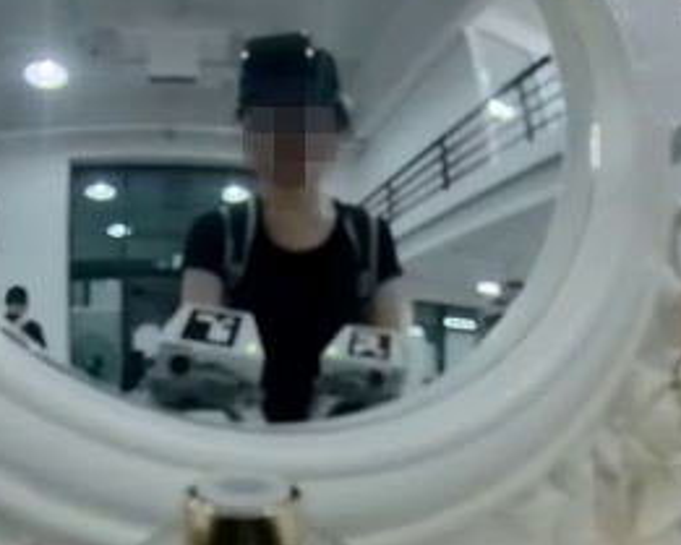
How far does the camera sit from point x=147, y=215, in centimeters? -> Looks like 388.9 cm.
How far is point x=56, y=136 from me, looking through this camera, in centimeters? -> Depth: 371.4 cm.
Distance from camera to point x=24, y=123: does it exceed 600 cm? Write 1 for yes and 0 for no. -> 0
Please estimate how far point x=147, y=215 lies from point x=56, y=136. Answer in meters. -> Best guess: 1.390 m.
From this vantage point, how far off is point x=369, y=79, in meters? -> Maybe 4.210 m.
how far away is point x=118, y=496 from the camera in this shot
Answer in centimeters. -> 10.0 cm.
